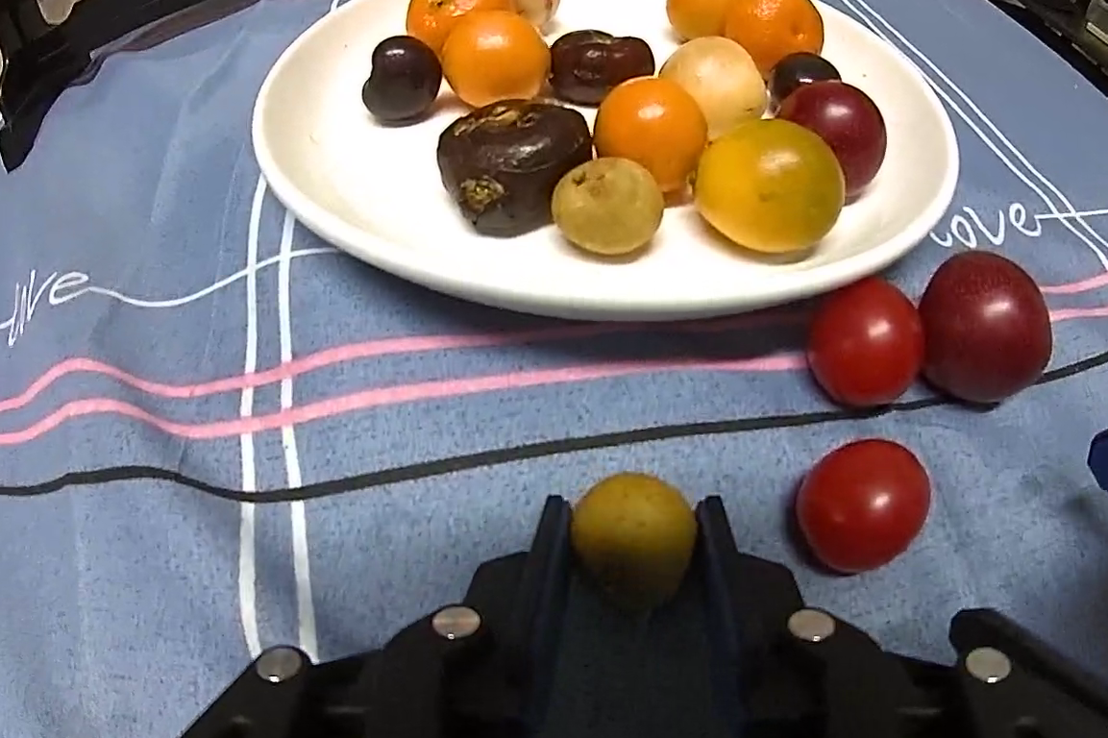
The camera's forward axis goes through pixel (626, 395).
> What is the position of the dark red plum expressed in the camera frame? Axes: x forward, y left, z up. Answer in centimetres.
(13.1, -9.1, 0.9)
